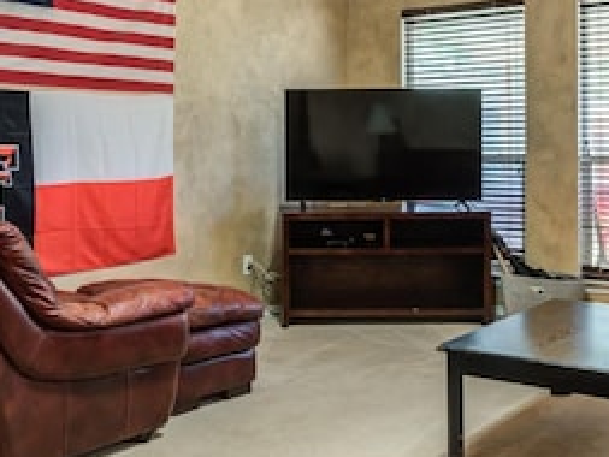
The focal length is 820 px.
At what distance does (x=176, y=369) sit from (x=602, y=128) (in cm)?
341

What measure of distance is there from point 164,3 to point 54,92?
0.99 meters

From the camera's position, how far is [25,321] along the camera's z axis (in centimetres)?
264

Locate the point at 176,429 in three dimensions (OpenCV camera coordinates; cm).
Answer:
(-52, 80, 336)

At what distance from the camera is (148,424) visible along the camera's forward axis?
10.4ft

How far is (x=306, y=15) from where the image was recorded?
579cm

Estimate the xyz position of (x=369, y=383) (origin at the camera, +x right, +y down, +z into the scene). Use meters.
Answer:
(0.29, 0.72, 4.04)

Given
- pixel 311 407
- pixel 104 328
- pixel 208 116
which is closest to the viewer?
pixel 104 328

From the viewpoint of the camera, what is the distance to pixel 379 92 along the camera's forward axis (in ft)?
17.5

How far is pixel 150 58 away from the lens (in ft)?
15.2

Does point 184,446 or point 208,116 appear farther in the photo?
point 208,116

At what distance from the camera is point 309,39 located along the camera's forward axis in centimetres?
583

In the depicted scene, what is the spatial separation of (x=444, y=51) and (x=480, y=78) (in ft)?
1.10

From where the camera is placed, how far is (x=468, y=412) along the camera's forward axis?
12.1ft

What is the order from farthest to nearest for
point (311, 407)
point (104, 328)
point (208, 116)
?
1. point (208, 116)
2. point (311, 407)
3. point (104, 328)

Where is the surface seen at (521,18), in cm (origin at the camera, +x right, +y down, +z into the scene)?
(142, -141, 557)

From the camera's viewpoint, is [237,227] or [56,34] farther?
[237,227]

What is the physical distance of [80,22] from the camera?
4217mm

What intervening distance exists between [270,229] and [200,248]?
68 cm

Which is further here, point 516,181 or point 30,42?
point 516,181

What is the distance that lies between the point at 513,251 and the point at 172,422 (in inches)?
121

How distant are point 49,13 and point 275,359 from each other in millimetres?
2172

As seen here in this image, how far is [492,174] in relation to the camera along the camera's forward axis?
5805mm
